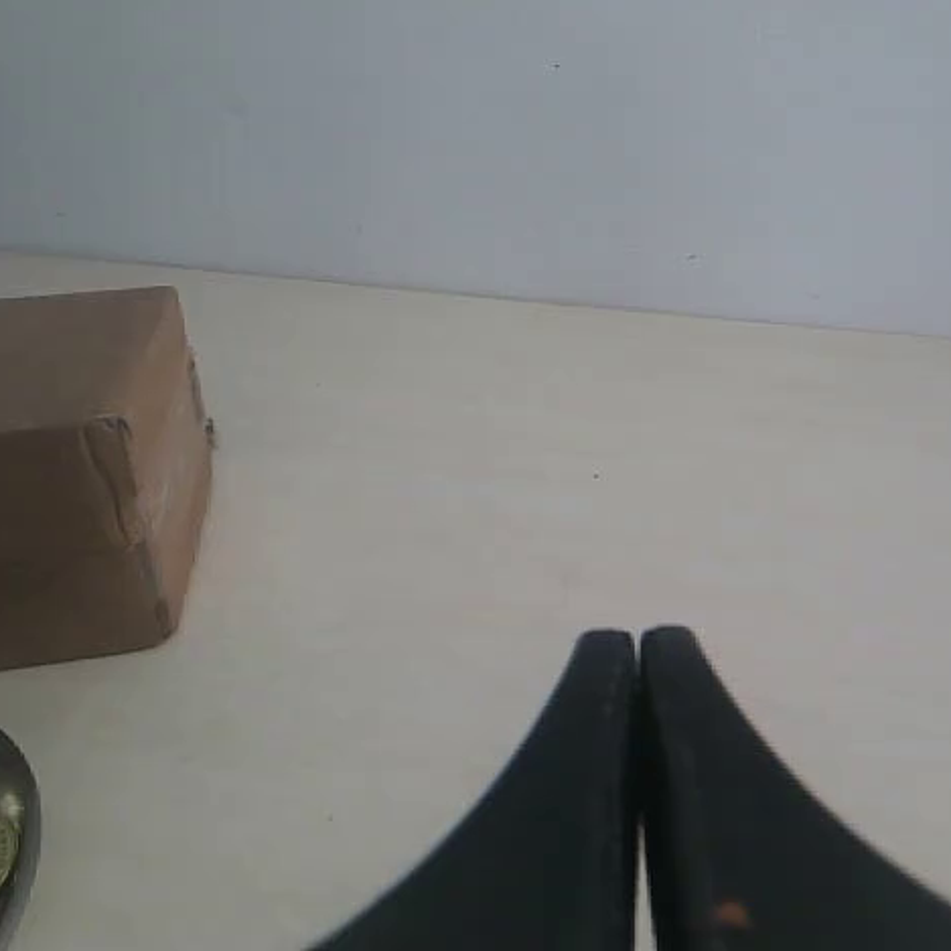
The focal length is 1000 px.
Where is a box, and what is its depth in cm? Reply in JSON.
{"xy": [78, 475], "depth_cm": 36.0}
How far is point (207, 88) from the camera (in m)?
0.69
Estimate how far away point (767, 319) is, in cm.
69.0
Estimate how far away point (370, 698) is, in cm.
38.0
